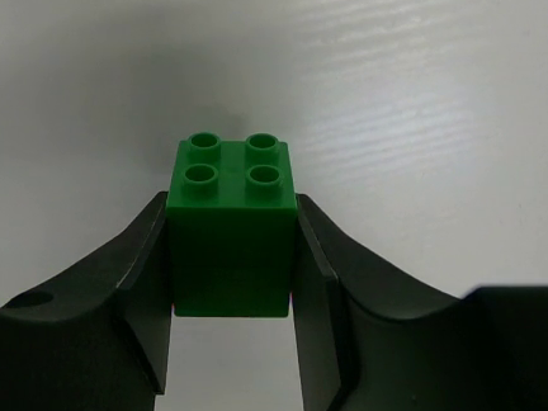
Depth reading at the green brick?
about 12.1 cm

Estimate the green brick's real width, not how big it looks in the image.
about 3.0 cm

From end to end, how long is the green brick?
about 4.8 cm

